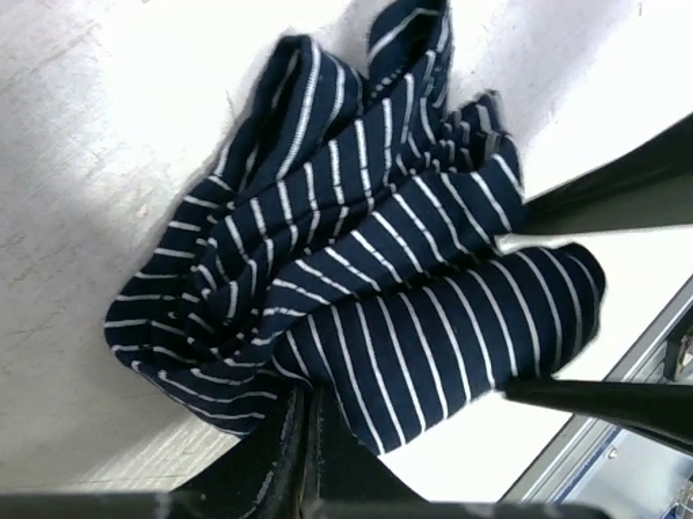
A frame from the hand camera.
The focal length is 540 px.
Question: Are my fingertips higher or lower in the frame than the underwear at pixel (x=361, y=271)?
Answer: Lower

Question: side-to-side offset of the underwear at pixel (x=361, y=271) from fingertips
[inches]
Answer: Right: 0.5 inches

